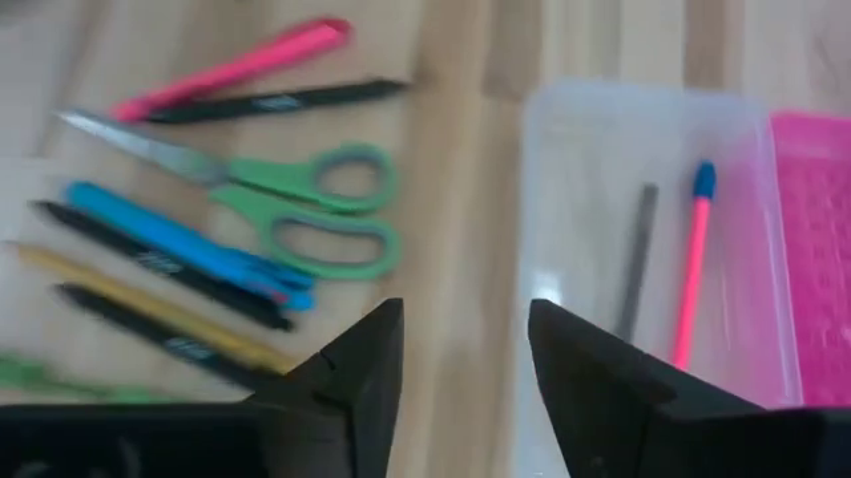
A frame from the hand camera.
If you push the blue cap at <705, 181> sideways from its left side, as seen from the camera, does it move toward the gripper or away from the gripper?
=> away from the gripper
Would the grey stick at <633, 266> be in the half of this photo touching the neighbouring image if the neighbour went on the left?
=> no
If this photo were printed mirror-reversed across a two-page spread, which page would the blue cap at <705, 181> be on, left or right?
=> left
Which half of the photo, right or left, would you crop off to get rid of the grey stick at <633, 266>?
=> right
